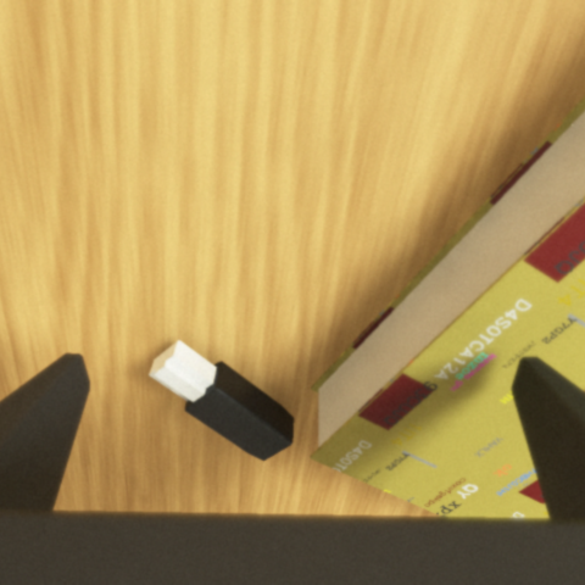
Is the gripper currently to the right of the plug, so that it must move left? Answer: yes
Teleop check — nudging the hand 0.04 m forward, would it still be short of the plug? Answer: no
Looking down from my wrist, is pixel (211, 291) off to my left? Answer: yes
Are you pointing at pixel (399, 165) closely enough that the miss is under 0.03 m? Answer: no
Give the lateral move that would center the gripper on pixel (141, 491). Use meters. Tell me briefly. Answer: About 0.059 m left, I think.
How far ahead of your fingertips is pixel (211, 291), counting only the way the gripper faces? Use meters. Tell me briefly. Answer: About 0.035 m.
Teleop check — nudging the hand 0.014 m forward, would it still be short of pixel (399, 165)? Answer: yes
